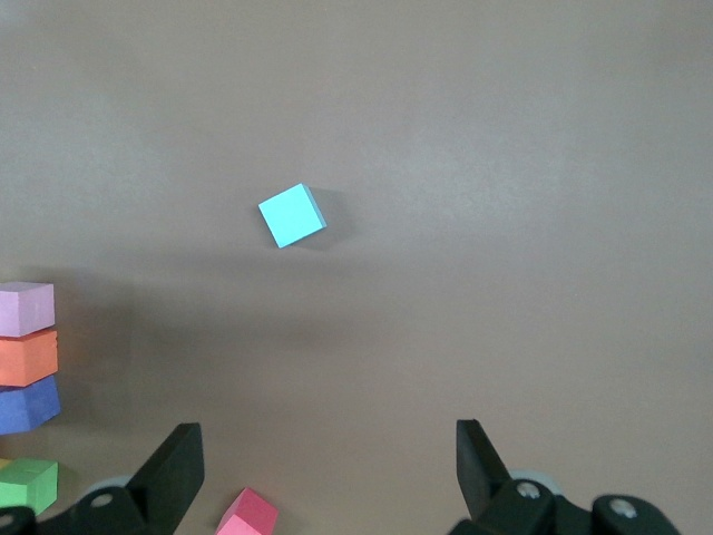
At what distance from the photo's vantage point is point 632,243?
56.3cm

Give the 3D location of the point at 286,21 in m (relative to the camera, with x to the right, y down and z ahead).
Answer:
(-0.093, -0.318, 0.550)

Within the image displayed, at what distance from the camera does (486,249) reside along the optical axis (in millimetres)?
573

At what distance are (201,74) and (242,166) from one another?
131 millimetres

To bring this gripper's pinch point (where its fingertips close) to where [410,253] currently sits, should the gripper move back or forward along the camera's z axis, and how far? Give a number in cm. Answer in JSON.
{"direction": "forward", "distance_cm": 41.4}

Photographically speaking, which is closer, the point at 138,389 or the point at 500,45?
the point at 500,45

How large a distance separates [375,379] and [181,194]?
1.208 ft

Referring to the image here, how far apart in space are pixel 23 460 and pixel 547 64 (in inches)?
36.28

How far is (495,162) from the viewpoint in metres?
0.559

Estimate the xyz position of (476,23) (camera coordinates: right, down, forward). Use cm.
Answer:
(14.8, -31.0, 54.0)

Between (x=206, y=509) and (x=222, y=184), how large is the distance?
0.479m

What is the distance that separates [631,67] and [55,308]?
839mm

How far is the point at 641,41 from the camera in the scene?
1.750ft

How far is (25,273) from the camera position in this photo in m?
0.606

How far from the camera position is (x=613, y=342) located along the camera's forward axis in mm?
581

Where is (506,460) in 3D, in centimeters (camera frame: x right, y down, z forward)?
(20.9, 27.2, 60.8)

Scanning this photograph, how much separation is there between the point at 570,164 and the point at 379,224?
0.260 meters

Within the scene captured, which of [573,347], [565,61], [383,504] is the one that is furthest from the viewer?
[383,504]

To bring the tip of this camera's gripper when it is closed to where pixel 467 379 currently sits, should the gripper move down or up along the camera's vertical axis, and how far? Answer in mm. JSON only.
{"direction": "down", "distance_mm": 93}

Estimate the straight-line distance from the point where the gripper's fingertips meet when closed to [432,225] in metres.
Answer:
0.439

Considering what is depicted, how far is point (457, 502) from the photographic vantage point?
2.029 ft

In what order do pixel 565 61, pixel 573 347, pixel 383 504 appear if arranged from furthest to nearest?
pixel 383 504 → pixel 573 347 → pixel 565 61

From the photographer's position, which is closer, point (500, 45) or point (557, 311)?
point (500, 45)

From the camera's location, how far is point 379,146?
563 millimetres

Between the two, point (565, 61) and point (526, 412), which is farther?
point (526, 412)

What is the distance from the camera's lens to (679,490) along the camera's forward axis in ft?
1.973

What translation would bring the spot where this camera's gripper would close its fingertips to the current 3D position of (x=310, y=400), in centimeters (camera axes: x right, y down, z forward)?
(-5.8, 12.6, 44.6)
